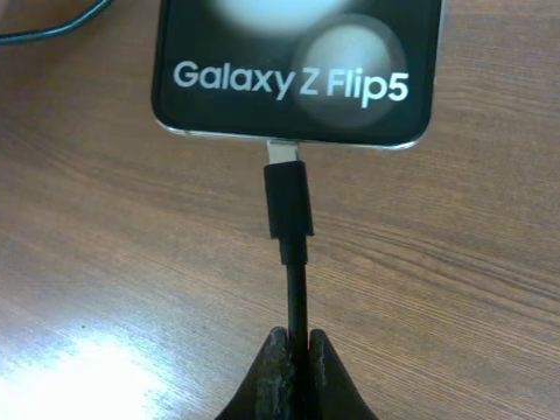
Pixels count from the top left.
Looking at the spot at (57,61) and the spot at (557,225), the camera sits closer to the spot at (557,225).
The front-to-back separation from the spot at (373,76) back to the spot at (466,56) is 27 centimetres.
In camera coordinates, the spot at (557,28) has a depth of 33 centimetres.
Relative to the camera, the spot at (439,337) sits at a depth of 29 centimetres.
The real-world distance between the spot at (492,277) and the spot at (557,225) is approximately 6 centimetres.
